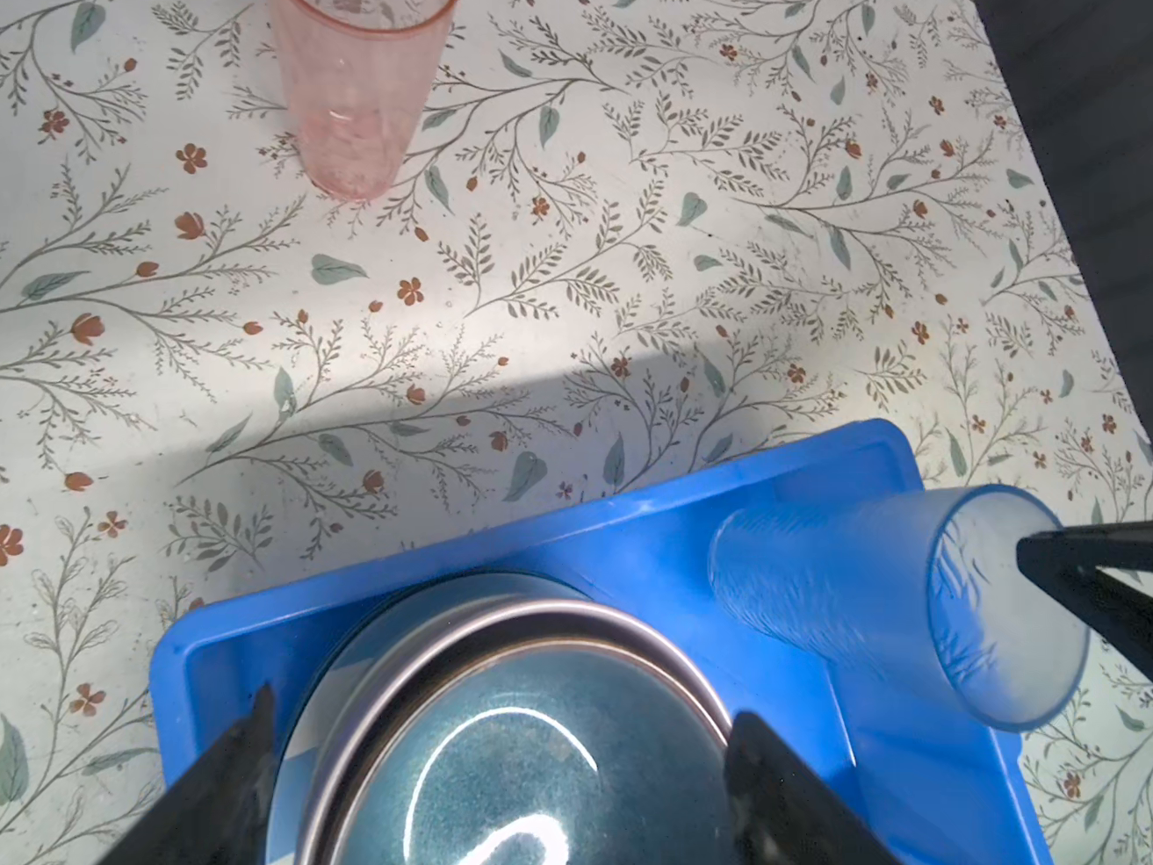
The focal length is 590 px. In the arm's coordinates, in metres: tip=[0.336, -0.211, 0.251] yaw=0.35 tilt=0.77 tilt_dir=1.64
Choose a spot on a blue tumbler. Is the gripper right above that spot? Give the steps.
Blue tumbler: pixel (886, 583)
Going straight down, the gripper lands at: (408, 672)
Error right in the image ≈ 0.186 m
Error up in the image ≈ 0.023 m
Image right, in the arm's axes = (cos(yaw), sin(yaw)) = (cos(0.35), sin(0.35)) = (0.939, 0.343)
Image up, in the arm's axes = (-sin(yaw), cos(yaw)) = (-0.343, 0.939)
Move = error right × image right + error up × image up = 0.186 × (0.939, 0.343) + 0.023 × (-0.343, 0.939) = (0.167, 0.085) m
Goal = tip + move = (0.336, -0.211) + (0.167, 0.085) = (0.503, -0.126) m
Length of the move = √(0.167² + 0.085²) = 0.187 m
Lined up (within 0.02 m)? 0.187 ≥ 0.02, so no
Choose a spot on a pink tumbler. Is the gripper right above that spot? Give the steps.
Pink tumbler: pixel (371, 56)
Going straight down, the gripper lands at: (408, 672)
Error right in the image ≈ -0.021 m
Error up in the image ≈ 0.216 m
Image right, in the arm's axes = (cos(yaw), sin(yaw)) = (cos(0.35), sin(0.35)) = (0.939, 0.343)
Image up, in the arm's axes = (-sin(yaw), cos(yaw)) = (-0.343, 0.939)
Move = error right × image right + error up × image up = -0.021 × (0.939, 0.343) + 0.216 × (-0.343, 0.939) = (-0.094, 0.196) m
Goal = tip + move = (0.336, -0.211) + (-0.094, 0.196) = (0.242, -0.015) m
Length of the move = √((-0.094)² + 0.196²) = 0.217 m
Lined up (within 0.02 m)? 0.217 ≥ 0.02, so no
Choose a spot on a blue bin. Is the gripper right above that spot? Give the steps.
Blue bin: pixel (921, 770)
Going straight down, the gripper lands at: (408, 672)
Error right in the image ≈ 0.298 m
Error up in the image ≈ -0.071 m
Image right, in the arm's axes = (cos(yaw), sin(yaw)) = (cos(0.35), sin(0.35)) = (0.939, 0.343)
Image up, in the arm's axes = (-sin(yaw), cos(yaw)) = (-0.343, 0.939)
Move = error right × image right + error up × image up = 0.298 × (0.939, 0.343) + (-0.071) × (-0.343, 0.939) = (0.304, 0.036) m
Goal = tip + move = (0.336, -0.211) + (0.304, 0.036) = (0.640, -0.175) m
Length of the move = √(0.304² + 0.036²) = 0.306 m
Lined up (within 0.02 m)? 0.306 ≥ 0.02, so no
